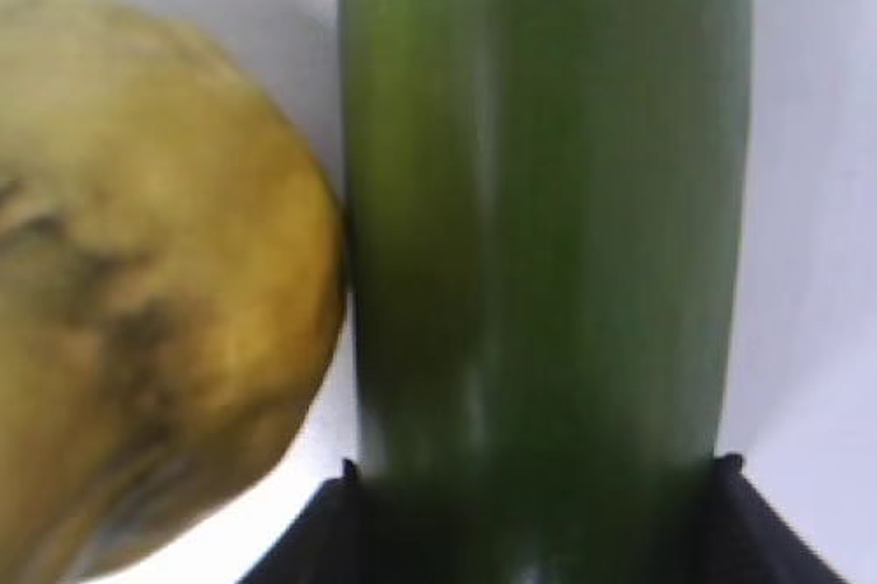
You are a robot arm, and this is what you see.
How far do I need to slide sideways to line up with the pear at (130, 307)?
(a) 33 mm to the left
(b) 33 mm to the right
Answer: a
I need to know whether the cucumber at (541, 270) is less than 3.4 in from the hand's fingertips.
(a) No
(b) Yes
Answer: b
